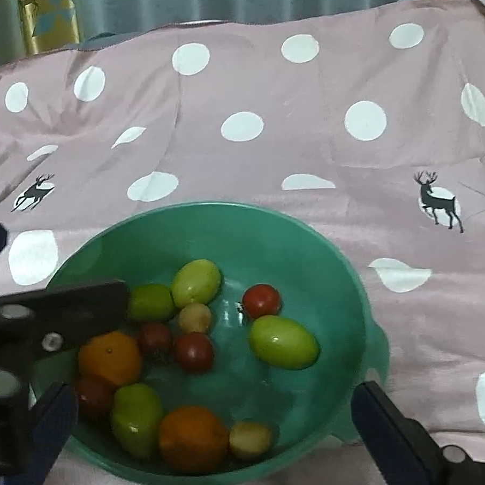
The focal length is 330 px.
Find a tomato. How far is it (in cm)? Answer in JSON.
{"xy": [262, 300], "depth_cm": 25.5}
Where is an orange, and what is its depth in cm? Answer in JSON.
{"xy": [194, 437], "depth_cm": 16.7}
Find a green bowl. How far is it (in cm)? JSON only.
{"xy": [256, 244], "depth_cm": 25.9}
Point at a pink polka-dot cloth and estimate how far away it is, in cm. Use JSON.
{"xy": [381, 126], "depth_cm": 42.0}
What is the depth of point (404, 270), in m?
0.278
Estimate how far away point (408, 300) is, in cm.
27.0
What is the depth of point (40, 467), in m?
0.068
